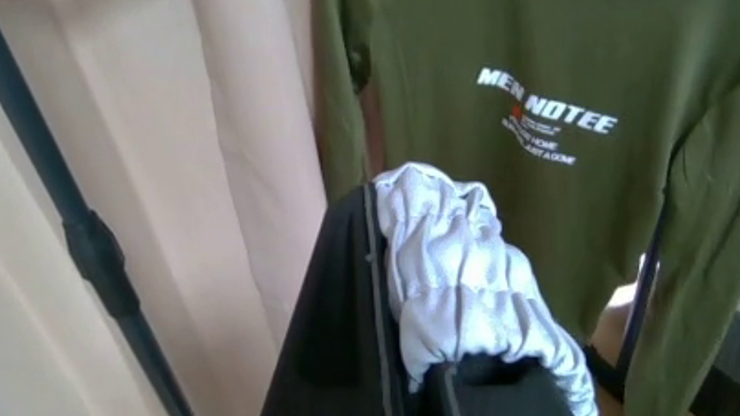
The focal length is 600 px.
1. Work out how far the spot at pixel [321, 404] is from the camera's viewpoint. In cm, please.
Maybe 7.8 centimetres.
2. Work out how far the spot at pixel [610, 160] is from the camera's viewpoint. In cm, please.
Maybe 63.3 centimetres.
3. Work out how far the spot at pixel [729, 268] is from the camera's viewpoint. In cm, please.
Maybe 68.1 centimetres.
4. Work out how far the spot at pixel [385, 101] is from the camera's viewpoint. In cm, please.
Maybe 66.6 centimetres.
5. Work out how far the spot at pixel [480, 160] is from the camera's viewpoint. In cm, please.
Maybe 69.0 centimetres.
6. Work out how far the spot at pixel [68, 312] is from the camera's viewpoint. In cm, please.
Maybe 69.0 centimetres.
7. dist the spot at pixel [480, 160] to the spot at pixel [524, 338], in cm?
61.7 centimetres or so.
